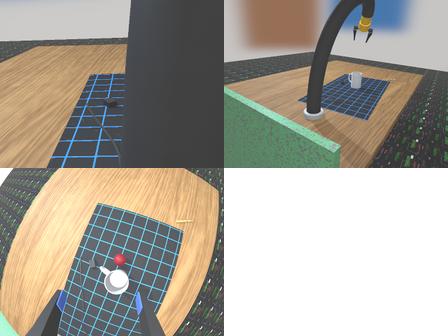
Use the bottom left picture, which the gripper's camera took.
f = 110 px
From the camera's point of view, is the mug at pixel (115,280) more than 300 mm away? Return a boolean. true
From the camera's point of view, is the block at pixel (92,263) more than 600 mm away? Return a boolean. false
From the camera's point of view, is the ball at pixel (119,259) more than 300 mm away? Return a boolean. true
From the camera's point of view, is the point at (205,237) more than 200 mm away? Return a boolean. true
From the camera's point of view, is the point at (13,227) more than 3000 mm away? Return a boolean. false
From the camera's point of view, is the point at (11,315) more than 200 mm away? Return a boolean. true
